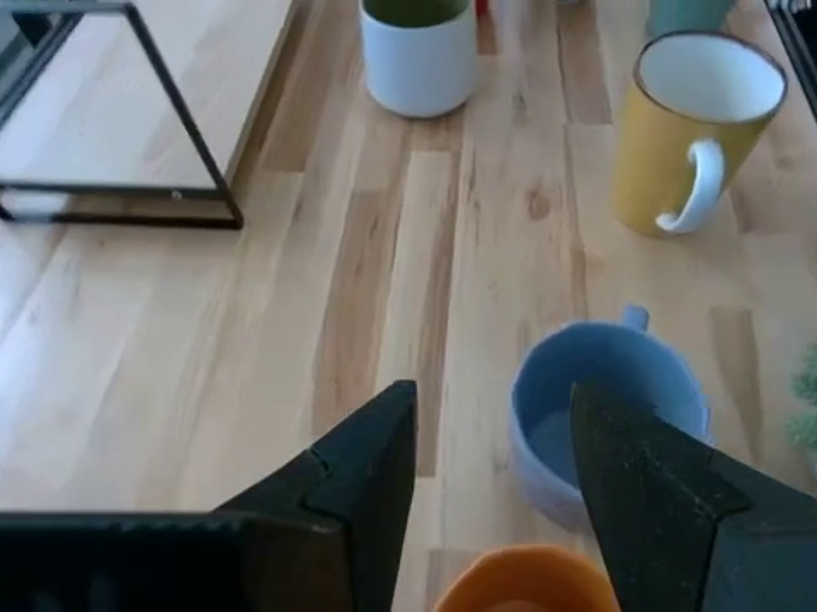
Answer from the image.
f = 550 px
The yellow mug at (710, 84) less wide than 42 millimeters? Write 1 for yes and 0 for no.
0
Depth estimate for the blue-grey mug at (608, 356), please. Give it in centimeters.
28 centimeters.
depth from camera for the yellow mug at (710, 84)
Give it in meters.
It's about 0.38 meters away.
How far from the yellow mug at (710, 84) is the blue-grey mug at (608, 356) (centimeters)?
My estimate is 23 centimeters.
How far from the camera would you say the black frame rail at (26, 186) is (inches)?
16 inches or so.
